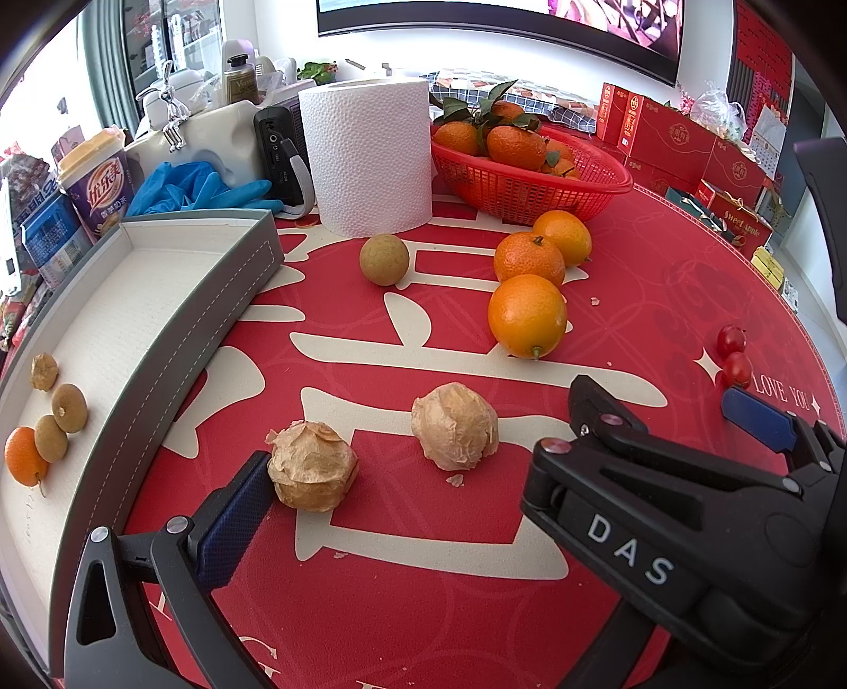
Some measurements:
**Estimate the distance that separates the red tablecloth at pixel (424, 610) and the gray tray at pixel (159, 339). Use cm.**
About 14.1 cm apart.

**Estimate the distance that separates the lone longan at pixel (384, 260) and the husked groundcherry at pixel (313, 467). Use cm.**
About 10.3 cm apart.

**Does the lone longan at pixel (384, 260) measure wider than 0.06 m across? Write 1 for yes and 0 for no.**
0

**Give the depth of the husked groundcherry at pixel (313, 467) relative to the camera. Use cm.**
Around 9.1 cm.

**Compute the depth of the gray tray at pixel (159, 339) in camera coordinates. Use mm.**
I'd estimate 102 mm.

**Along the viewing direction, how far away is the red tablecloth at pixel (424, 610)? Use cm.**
Roughly 8.4 cm from the viewpoint.

